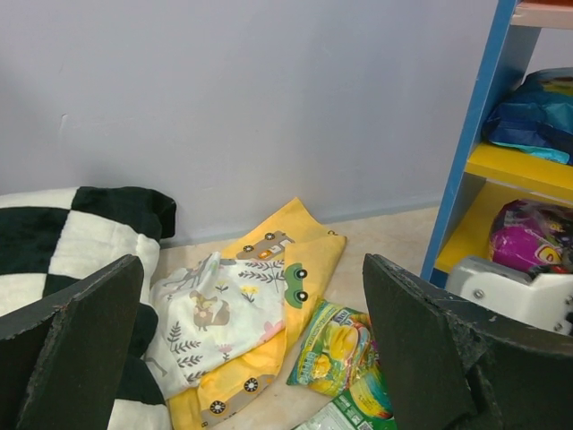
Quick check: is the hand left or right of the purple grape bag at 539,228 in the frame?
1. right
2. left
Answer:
2
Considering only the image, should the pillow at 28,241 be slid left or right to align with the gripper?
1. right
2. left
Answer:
1
